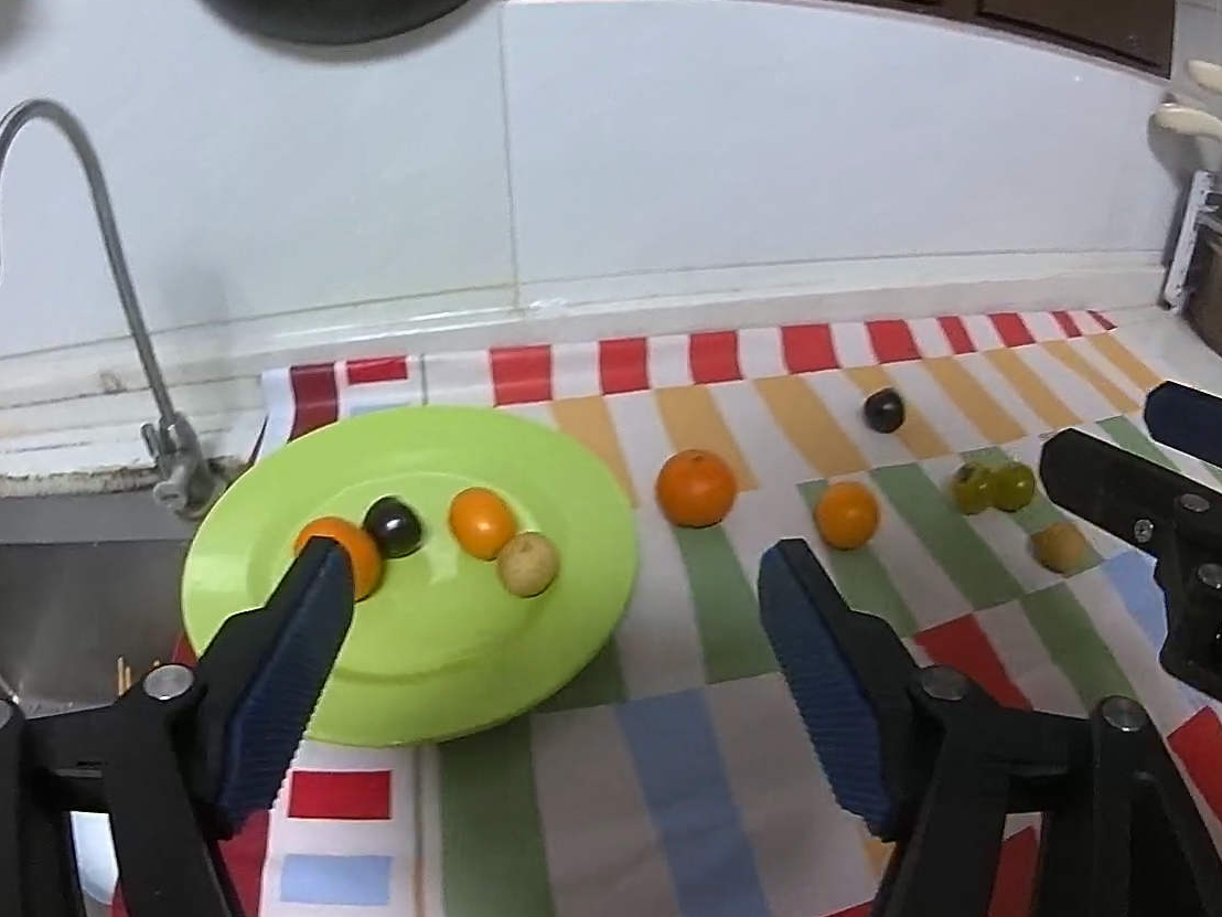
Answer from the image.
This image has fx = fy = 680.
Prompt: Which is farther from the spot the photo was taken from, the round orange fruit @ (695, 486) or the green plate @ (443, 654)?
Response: the round orange fruit

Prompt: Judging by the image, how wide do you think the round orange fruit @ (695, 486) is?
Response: roughly 0.041m

